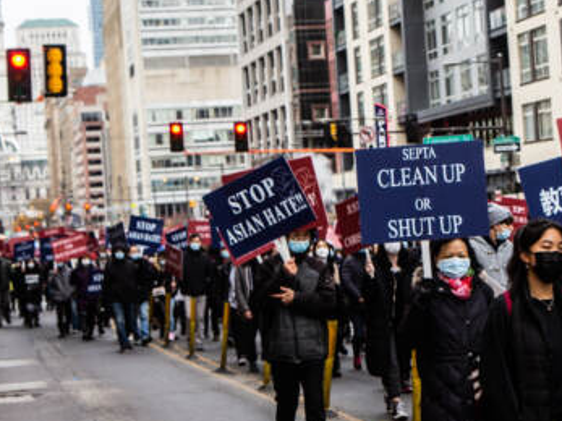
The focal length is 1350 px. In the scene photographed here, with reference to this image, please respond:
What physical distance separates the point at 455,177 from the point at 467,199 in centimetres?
19

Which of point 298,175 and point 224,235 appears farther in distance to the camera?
point 298,175

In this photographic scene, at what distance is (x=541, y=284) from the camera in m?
6.24

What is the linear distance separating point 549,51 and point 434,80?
15418mm

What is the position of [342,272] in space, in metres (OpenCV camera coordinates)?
(0.75, 0.76, 16.28)

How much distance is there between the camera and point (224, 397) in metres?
16.7

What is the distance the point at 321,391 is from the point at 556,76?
150 ft

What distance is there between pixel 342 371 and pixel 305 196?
8.55 metres

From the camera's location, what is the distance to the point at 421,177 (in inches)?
396

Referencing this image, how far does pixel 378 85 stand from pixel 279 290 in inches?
2640

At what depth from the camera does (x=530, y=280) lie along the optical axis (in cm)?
625

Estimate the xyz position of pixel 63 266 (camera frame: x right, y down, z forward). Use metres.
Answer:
(-5.39, 1.39, 33.92)

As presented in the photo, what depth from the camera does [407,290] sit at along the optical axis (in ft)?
41.6

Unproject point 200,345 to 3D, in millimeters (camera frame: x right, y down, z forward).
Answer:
(-1560, 2616, 26151)

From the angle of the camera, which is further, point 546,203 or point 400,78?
point 400,78

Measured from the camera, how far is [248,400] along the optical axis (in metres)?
16.2

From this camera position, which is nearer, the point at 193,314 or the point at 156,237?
the point at 193,314

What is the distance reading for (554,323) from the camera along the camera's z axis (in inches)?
243

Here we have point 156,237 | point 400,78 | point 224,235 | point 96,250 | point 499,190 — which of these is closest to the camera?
point 224,235

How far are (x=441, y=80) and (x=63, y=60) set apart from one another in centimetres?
4610

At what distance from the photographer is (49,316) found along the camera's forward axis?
47.5 meters

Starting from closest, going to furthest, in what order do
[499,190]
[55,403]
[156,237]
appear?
1. [55,403]
2. [156,237]
3. [499,190]

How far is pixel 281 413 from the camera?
10835 mm
